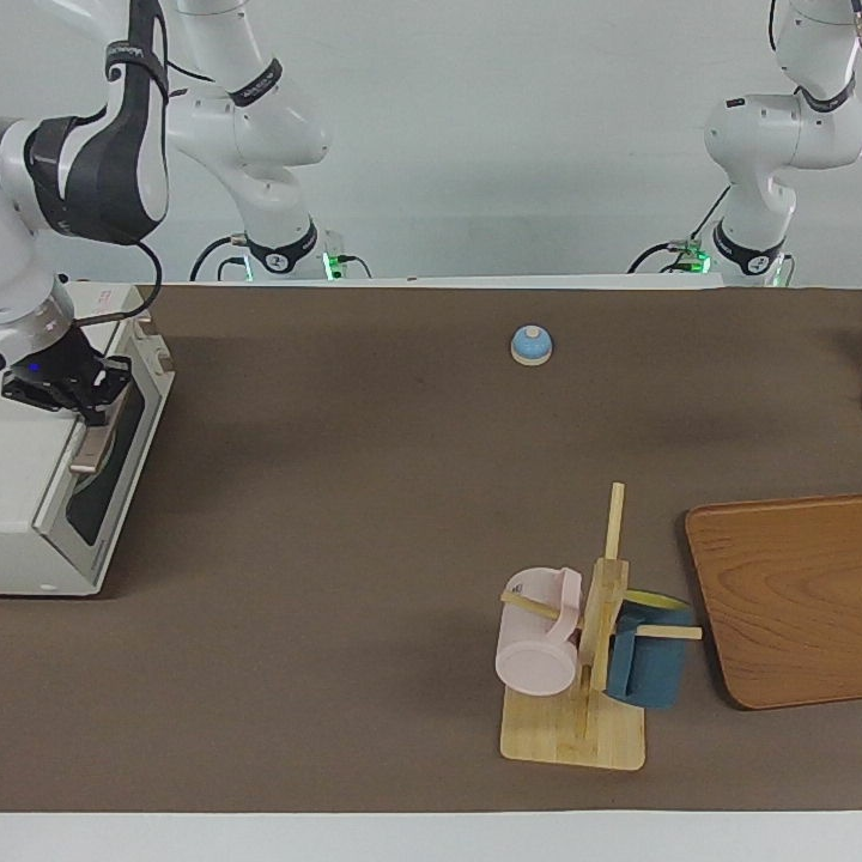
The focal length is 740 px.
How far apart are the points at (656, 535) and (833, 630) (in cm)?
24.0
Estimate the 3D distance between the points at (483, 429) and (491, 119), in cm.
92.1
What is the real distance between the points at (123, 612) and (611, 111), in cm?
140.1
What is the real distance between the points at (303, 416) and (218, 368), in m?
0.170
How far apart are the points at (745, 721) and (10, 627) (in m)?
0.879
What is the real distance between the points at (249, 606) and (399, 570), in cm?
18.7
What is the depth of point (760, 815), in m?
0.785
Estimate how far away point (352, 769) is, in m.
0.806
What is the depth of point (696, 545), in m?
0.961
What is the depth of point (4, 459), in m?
0.788
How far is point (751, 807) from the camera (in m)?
0.788
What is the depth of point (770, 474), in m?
1.034
